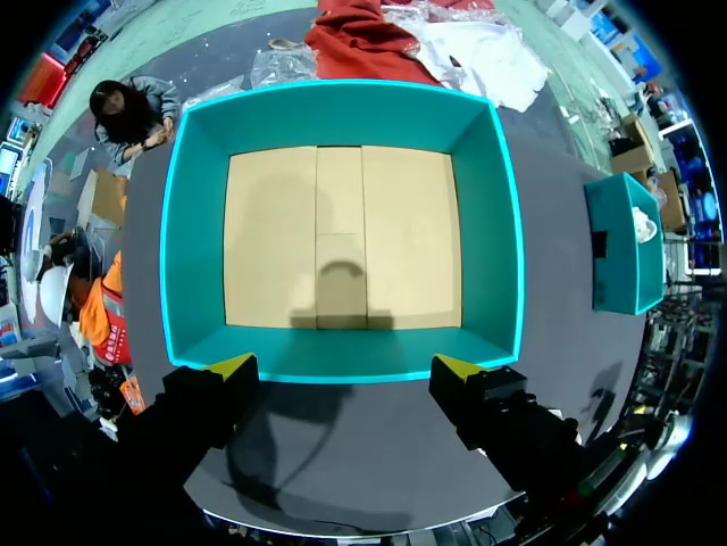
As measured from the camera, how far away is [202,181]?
0.842 ft

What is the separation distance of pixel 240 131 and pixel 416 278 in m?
0.319

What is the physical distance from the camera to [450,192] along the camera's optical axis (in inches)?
13.01

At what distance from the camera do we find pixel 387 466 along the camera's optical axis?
13.24 inches

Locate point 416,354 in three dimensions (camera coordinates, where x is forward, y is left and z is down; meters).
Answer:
(0.235, -0.066, 0.087)

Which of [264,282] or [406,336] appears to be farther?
[264,282]

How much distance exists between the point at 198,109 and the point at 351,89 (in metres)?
0.182

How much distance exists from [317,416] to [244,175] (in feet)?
1.298

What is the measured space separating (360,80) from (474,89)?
0.326 metres

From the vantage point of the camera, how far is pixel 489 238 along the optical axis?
0.254m

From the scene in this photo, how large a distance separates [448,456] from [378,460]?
0.141 metres

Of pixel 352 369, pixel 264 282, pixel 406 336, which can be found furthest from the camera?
pixel 264 282

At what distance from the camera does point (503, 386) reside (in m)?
0.064

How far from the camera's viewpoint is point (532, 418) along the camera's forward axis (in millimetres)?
48

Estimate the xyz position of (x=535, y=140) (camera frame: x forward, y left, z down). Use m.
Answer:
(0.343, -0.388, -0.276)

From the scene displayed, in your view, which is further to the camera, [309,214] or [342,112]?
[309,214]

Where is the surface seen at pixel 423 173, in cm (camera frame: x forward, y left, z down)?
(32.9, -10.5, -14.5)

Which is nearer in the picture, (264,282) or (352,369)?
(352,369)

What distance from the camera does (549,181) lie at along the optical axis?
1.127 feet

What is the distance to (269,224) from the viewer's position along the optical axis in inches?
12.73

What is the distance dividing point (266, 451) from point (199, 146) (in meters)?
0.505

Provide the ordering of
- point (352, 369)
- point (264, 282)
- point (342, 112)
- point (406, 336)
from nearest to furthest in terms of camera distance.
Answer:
point (352, 369) < point (342, 112) < point (406, 336) < point (264, 282)

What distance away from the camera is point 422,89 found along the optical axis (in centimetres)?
19.5
